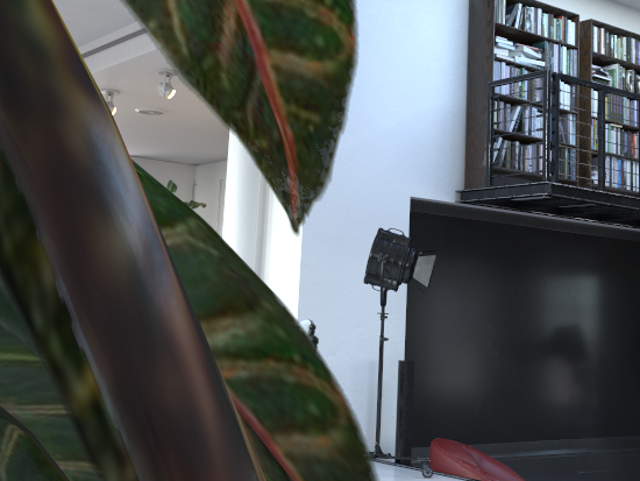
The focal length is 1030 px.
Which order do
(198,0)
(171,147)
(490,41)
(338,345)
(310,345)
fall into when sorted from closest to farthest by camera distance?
(310,345), (198,0), (338,345), (490,41), (171,147)

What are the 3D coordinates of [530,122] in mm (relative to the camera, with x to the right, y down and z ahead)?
(1700, -946, 8226)

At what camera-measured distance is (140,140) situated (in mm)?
12598

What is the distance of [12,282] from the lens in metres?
0.30

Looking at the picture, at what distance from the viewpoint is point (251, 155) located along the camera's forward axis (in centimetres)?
96

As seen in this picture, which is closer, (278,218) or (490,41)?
(278,218)

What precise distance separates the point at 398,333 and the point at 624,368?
2804 mm

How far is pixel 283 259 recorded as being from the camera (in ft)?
24.1

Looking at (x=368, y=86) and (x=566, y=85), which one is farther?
(x=566, y=85)

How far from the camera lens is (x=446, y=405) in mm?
8085

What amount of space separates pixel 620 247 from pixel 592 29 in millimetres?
2048

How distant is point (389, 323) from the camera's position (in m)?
7.63

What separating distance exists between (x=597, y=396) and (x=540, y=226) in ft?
5.31

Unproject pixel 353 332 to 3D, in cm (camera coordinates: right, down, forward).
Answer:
(24, 65, 743)

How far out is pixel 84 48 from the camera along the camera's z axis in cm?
931

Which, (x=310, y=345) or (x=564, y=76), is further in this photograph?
(x=564, y=76)

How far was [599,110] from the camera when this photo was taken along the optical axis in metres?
7.75

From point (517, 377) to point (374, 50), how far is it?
117 inches

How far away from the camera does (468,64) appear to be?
26.8 feet

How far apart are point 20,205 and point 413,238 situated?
7.70m

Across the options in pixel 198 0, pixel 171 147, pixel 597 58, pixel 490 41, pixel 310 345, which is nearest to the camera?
pixel 310 345

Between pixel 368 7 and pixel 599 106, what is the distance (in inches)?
76.1

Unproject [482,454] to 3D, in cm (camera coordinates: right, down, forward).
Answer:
(116, 151, 746)
